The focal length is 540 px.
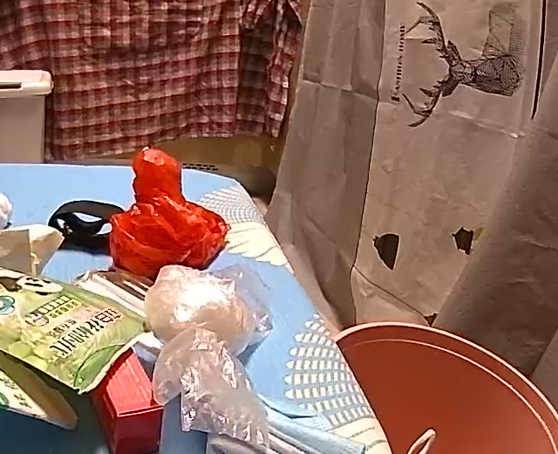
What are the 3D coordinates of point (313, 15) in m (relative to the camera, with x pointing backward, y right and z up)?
(-1.265, 0.100, 0.528)

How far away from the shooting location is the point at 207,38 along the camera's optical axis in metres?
1.332

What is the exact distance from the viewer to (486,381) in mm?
501

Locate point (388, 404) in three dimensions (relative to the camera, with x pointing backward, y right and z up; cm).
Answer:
(-53.1, 11.8, -17.9)

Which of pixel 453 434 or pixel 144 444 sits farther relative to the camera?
pixel 453 434

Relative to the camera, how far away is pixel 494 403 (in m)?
0.492

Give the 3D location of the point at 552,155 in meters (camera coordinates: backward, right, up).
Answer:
(-0.522, 0.293, 0.088)

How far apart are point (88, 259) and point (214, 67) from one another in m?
1.027

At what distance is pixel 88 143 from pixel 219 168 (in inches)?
15.52

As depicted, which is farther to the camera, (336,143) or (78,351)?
(336,143)

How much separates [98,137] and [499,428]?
1.174 meters

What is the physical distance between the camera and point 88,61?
1.257 m

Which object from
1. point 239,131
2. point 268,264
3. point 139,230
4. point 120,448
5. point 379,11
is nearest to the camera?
point 120,448

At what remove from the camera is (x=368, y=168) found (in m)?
0.909

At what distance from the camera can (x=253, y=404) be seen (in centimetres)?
25.9

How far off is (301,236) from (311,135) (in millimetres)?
234

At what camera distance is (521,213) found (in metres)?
0.546

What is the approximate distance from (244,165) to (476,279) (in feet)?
3.509

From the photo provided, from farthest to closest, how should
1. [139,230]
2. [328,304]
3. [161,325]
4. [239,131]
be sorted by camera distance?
[239,131]
[328,304]
[139,230]
[161,325]

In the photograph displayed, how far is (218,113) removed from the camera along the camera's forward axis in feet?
4.597

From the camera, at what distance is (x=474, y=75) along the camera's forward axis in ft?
2.184

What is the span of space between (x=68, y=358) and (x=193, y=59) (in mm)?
1211

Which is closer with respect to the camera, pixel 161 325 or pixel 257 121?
pixel 161 325
